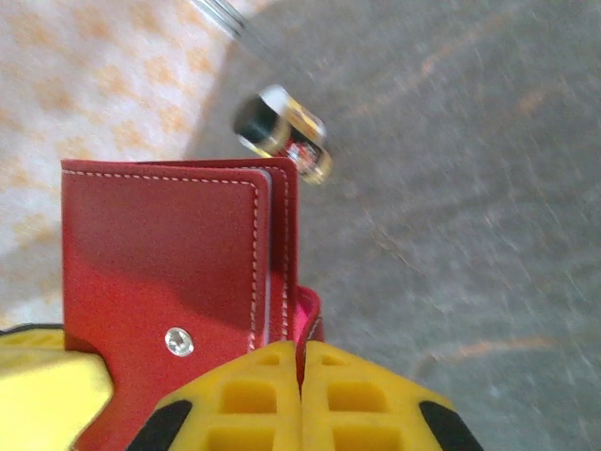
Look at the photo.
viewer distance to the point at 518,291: 0.223 meters
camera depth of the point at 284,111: 0.373 meters
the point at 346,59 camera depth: 0.441 meters
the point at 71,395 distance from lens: 0.116 meters
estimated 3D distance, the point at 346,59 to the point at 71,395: 0.430 meters
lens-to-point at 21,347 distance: 0.135 meters
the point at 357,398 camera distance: 0.072 meters
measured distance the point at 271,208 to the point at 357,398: 0.055 meters
